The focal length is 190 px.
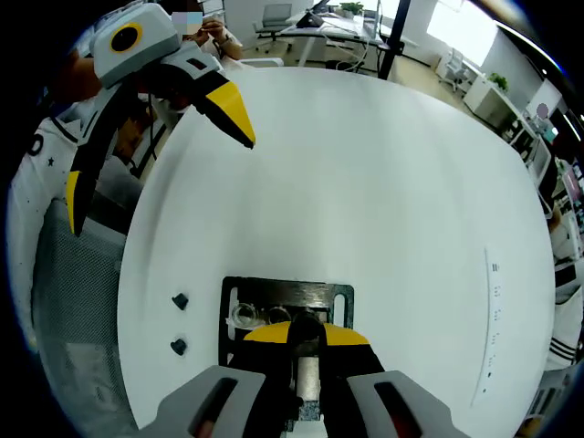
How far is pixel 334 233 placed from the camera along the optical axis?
218mm

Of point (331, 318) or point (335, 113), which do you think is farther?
point (335, 113)

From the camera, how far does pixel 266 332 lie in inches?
3.41

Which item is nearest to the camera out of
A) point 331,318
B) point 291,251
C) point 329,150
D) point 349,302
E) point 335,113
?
point 331,318

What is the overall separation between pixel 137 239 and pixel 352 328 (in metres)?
0.306

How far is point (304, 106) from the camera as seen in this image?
0.980 feet

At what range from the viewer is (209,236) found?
0.699 feet

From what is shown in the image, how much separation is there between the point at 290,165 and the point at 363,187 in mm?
101

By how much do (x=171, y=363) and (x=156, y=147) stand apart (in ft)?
5.558

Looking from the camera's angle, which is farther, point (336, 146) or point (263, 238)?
point (336, 146)

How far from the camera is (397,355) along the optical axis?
0.170 metres

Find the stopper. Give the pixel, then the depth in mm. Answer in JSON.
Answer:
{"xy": [305, 328], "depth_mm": 114}

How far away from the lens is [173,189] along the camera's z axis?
0.235 metres

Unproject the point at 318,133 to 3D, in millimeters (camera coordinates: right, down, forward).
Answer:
(28, -150, 272)

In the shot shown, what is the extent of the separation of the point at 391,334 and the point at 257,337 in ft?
0.559

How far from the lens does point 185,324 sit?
0.176 m

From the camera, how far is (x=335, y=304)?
0.190 m

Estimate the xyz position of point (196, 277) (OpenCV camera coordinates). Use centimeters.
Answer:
(-12.0, 5.4, 19.6)
